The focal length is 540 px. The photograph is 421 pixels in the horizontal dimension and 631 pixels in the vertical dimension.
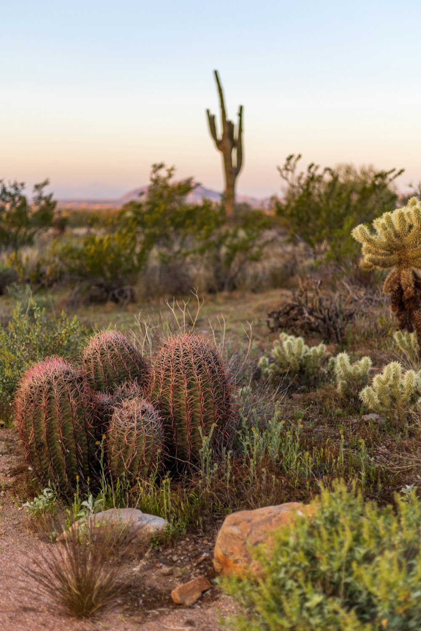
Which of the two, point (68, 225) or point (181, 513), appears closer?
point (181, 513)

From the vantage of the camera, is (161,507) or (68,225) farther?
(68,225)

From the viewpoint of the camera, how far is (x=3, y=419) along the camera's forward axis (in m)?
5.02

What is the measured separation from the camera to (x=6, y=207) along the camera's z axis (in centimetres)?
1530

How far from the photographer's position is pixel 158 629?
8.20 feet

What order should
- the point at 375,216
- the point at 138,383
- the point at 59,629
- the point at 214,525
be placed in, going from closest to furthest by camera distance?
the point at 59,629 → the point at 214,525 → the point at 138,383 → the point at 375,216

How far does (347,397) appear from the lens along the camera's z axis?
5242 mm

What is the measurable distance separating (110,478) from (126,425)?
0.49m

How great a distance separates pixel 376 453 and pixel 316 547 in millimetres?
2147

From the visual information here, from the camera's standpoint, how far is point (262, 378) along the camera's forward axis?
5621 millimetres

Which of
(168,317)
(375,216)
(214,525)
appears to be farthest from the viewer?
(375,216)

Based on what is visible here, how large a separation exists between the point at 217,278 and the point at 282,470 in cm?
905

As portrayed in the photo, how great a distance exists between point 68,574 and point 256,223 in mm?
14174

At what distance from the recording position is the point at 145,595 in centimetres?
276

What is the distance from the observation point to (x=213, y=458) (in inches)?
149

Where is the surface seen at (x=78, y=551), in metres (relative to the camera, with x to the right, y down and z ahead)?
(-0.69, 1.23, 2.80)

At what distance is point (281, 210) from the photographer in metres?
12.9

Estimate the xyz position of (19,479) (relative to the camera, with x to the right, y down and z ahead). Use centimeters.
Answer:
(-137, 118, 388)

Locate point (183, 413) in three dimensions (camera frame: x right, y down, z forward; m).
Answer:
(-0.18, 0.67, 3.67)

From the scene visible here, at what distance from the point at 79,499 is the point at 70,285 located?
8.53 m

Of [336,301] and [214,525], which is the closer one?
[214,525]

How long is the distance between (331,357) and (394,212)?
1.95 meters

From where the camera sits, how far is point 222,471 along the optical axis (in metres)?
3.63
